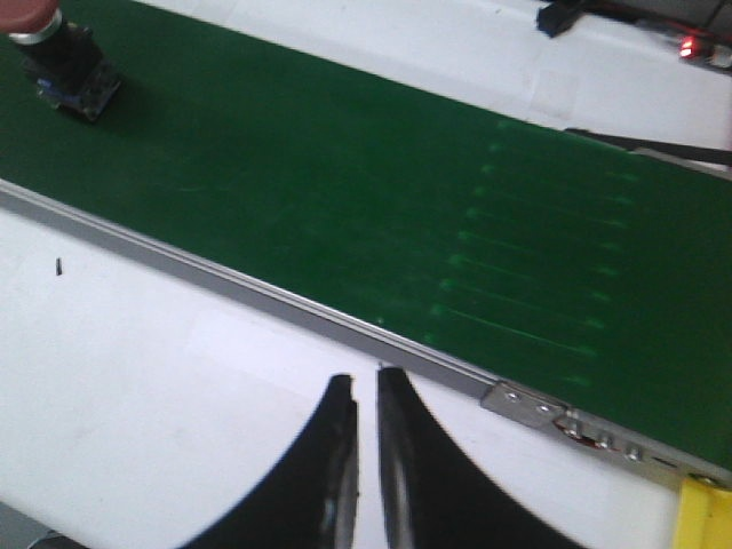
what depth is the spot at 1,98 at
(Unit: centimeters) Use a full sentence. From where the picture was taken, the spot at 1,98 is about 33.2 cm away.
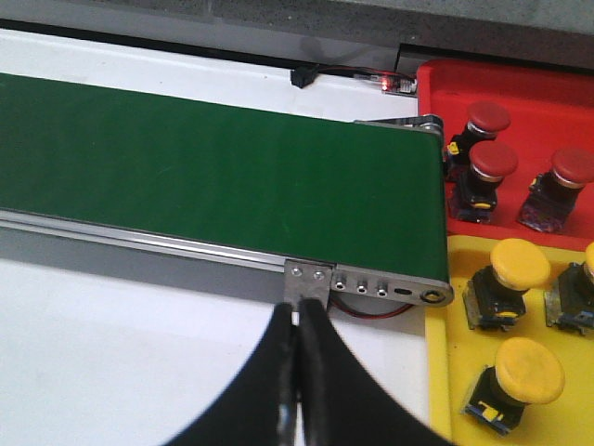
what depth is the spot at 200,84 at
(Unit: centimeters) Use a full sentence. From where the picture was taken, the spot at 200,84 is about 54.5 cm away.
